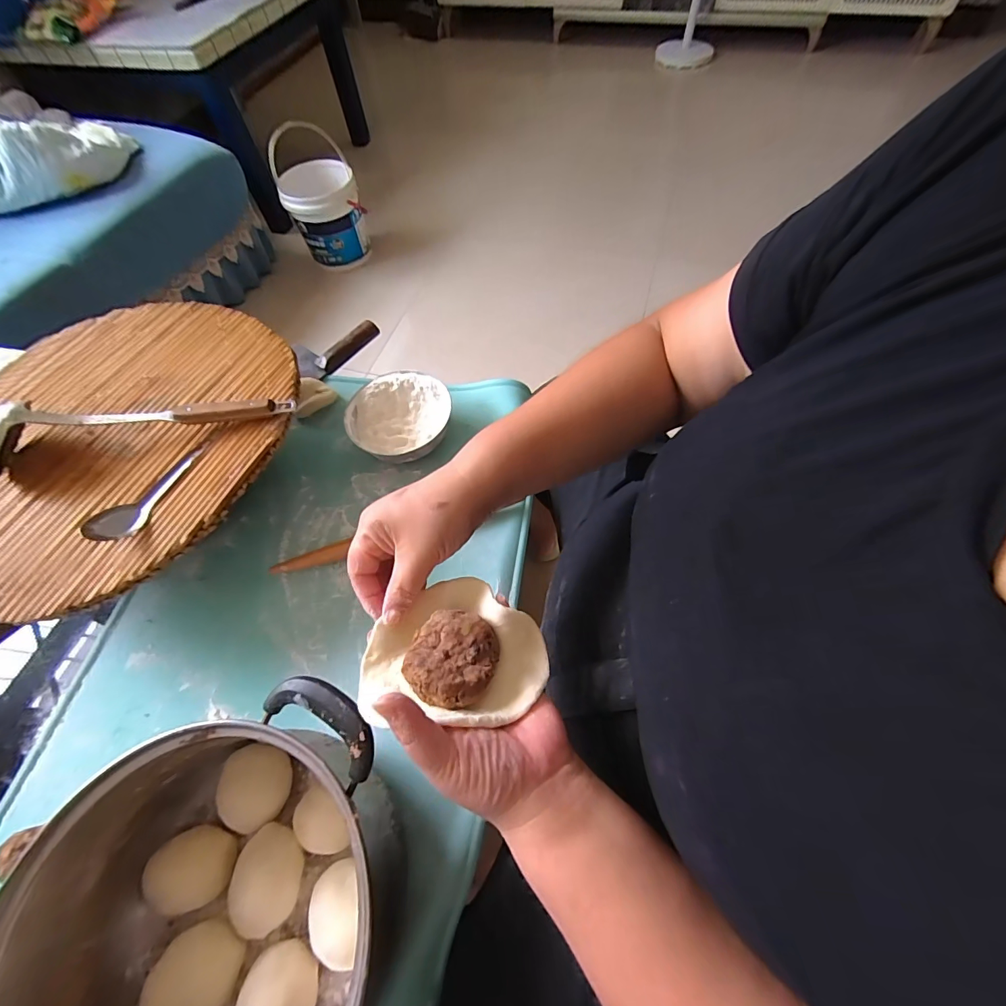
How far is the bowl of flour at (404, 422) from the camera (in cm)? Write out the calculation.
Edges: (344, 416), (450, 416)
Real size ≈ 15.1 cm
Size in pixels = 450 − 344 = 106 px
Focal length ≈ 420 px
Distance = focal length × real size / size in pixels = 420 × 15.1 / 106 = 59.8 cm
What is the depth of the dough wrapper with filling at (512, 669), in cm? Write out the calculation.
Edges: (360, 661), (548, 661)
Real size ≈ 12.1 cm
Size in pixels = 548 − 360 = 188 px
Distance = focal length × real size / size in pixels = 420 × 12.1 / 188 = 27.0 cm
